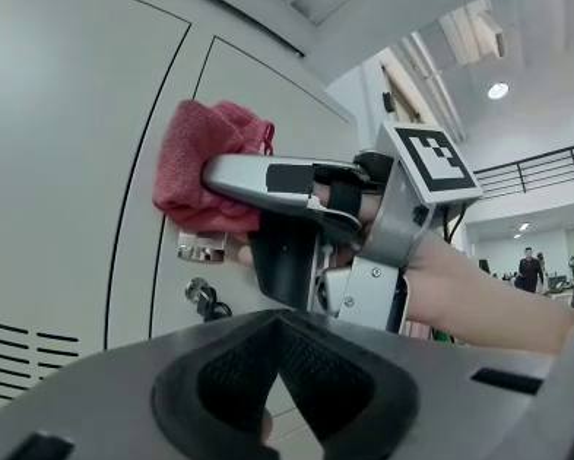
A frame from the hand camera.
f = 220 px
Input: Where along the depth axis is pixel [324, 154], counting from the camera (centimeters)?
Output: 30 centimeters.
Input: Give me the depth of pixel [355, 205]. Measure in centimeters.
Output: It's roughly 13 centimeters from the lens.
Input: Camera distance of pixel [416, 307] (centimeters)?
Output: Roughly 13 centimeters from the viewpoint.
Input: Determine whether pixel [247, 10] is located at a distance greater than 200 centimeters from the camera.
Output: no
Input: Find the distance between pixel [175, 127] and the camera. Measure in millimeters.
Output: About 123 millimeters from the camera.
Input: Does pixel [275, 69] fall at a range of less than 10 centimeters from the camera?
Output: no
